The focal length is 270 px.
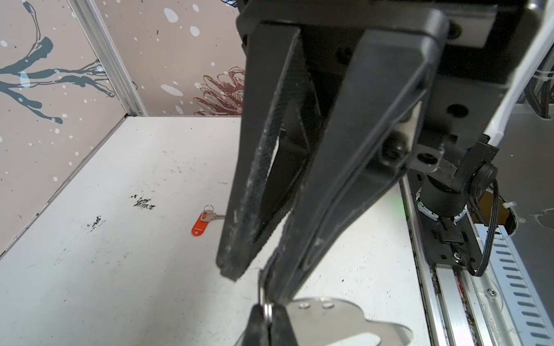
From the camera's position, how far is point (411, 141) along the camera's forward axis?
10.1cm

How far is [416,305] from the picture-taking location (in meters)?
0.380

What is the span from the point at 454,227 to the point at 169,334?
43.7 centimetres

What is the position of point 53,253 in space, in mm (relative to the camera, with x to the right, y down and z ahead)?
(-407, 135, 492)

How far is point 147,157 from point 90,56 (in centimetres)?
30.9

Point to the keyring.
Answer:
[200, 226]

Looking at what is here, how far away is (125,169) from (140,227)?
0.609 ft

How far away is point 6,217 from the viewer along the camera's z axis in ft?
1.752

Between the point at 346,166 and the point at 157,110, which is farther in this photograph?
the point at 157,110

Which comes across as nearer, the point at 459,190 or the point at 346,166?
the point at 346,166

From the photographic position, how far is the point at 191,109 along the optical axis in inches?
32.14

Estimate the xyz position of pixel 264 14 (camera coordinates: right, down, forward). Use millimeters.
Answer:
(-5, -54, 98)

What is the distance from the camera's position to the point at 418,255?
1.387 ft

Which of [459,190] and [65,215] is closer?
[459,190]

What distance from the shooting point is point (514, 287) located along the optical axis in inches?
14.97

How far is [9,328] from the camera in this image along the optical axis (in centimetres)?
40.9

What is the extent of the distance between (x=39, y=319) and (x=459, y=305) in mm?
597

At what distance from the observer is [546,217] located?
1.441 ft
